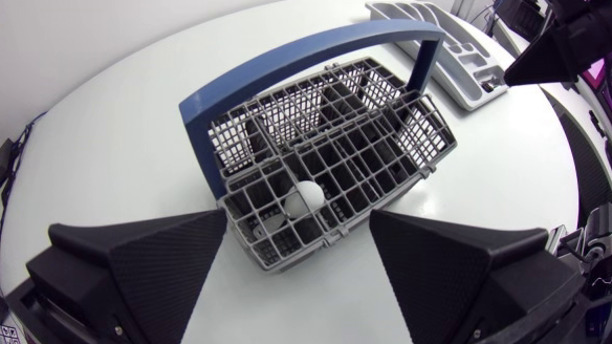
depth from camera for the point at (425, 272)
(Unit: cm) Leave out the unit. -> 7.1
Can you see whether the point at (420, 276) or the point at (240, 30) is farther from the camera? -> point at (240, 30)
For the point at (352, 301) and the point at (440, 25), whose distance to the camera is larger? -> point at (440, 25)
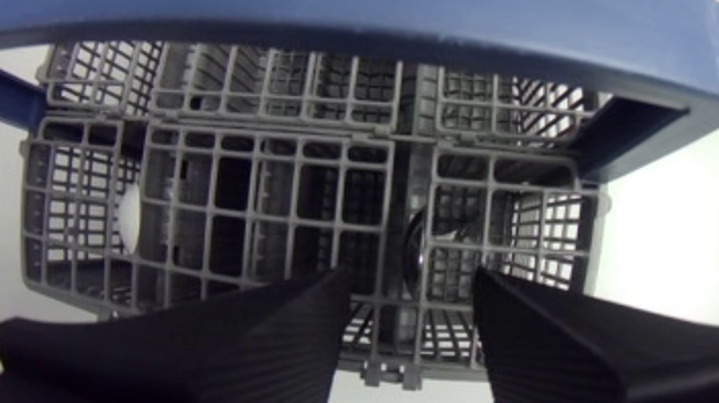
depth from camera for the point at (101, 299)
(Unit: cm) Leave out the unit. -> 15.6
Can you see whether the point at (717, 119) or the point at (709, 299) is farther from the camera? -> point at (709, 299)
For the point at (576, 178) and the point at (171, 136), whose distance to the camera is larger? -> point at (171, 136)
